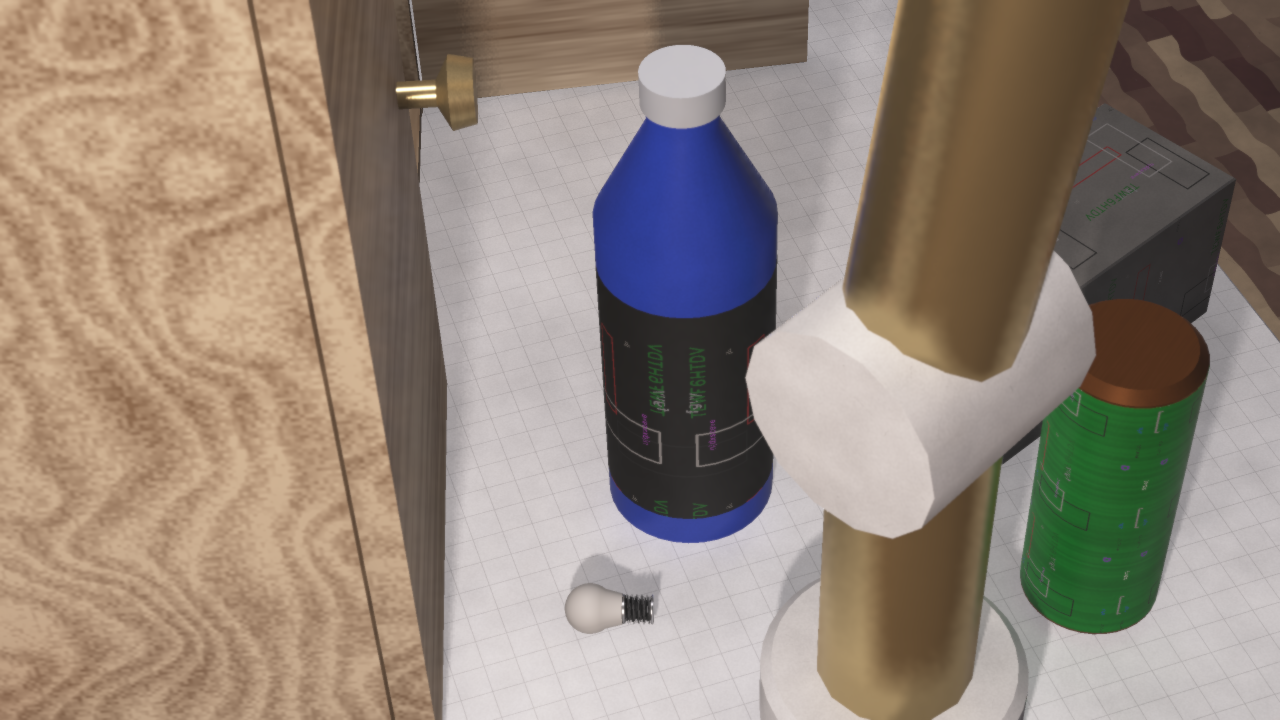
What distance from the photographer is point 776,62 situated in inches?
41.38

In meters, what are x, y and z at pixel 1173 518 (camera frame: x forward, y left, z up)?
(0.764, -0.197, -0.058)

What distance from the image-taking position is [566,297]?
940 millimetres

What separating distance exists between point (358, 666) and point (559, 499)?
163 mm

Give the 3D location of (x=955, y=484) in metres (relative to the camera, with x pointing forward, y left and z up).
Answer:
(0.613, -0.093, -0.037)

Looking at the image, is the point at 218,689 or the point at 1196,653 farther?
the point at 1196,653

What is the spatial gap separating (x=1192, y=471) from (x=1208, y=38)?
1.854m

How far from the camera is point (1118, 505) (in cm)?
73.9

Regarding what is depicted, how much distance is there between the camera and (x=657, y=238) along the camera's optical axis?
28.71 inches

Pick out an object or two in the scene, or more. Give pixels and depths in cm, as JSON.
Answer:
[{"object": "can", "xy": [1114, 470], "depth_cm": 72.7}, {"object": "bulb", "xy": [605, 608], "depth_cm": 79.4}]

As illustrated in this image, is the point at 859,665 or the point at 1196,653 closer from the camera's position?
the point at 859,665

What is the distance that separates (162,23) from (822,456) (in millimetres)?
238

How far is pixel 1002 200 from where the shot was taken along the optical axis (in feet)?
1.793

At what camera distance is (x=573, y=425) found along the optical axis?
0.884 metres

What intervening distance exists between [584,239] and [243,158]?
0.423 meters

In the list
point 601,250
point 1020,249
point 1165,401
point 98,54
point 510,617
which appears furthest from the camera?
point 510,617

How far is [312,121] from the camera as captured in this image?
551 mm

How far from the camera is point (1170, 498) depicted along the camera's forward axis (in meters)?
0.747
